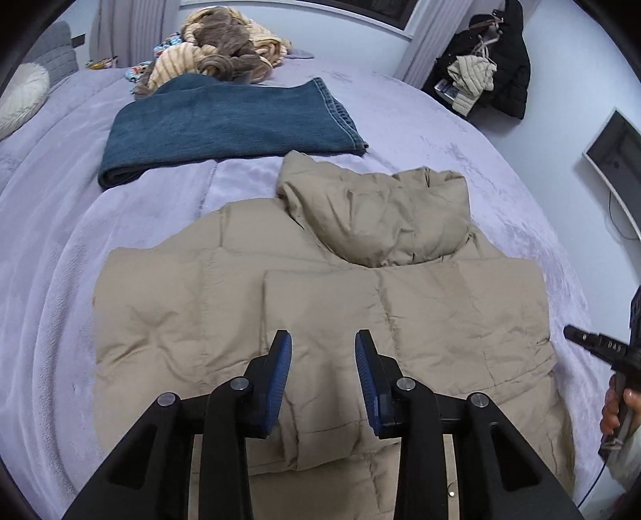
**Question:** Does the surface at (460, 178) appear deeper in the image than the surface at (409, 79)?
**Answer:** no

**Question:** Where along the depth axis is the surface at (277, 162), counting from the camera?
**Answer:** The camera is separated from the surface at (277, 162) by 0.324 m.

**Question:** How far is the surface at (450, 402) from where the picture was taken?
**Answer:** The surface at (450, 402) sits 0.066 m from the camera.

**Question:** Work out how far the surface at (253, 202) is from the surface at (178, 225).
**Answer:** The distance of the surface at (253, 202) from the surface at (178, 225) is about 0.088 m.

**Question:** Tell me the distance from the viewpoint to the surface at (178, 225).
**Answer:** As far as I can tell, the surface at (178, 225) is 0.228 m from the camera.

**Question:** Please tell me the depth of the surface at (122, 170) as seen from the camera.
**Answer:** Seen from the camera, the surface at (122, 170) lies at a depth of 0.233 m.

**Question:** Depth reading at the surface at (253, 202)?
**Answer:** The estimated depth of the surface at (253, 202) from the camera is 0.227 m.

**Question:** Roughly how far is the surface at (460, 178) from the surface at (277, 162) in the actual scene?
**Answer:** Measured point to point, the surface at (460, 178) and the surface at (277, 162) are 0.251 m apart.

